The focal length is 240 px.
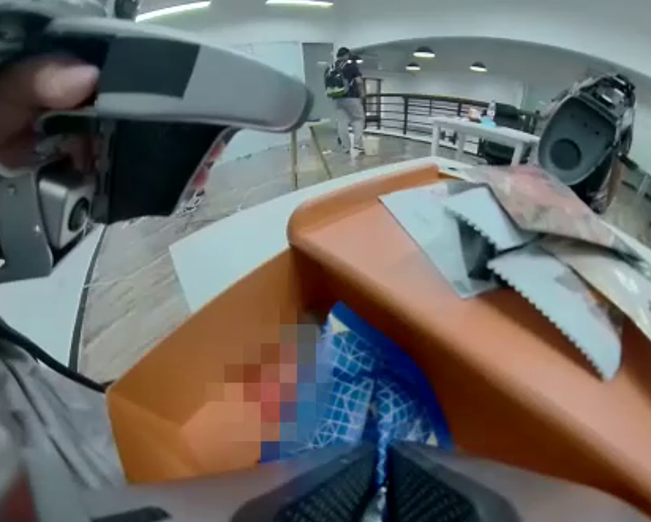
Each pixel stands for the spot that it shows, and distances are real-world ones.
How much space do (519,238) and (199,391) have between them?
0.168 metres

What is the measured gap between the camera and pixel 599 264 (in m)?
0.054

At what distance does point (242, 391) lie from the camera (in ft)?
0.426

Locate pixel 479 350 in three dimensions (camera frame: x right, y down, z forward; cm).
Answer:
(4.6, 2.5, 5.8)

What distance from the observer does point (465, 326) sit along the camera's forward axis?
0.066 meters

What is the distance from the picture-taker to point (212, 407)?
124 mm

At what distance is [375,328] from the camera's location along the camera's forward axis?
0.374 feet

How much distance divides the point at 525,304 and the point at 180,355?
154 mm

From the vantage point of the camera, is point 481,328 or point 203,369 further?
point 203,369

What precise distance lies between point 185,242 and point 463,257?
0.341 meters

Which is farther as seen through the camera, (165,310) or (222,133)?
(165,310)

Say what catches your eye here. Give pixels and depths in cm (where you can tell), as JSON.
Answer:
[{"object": "blue packet", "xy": [370, 389]}, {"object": "packets", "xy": [574, 253], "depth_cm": 6.0}]

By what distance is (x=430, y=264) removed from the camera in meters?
0.094

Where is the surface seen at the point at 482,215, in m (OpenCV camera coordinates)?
(0.054, -0.019, 0.074)

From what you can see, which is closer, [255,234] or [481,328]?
[481,328]

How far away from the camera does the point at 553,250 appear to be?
0.064 meters

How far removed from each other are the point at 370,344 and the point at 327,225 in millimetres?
68

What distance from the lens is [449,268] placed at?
3.47 inches
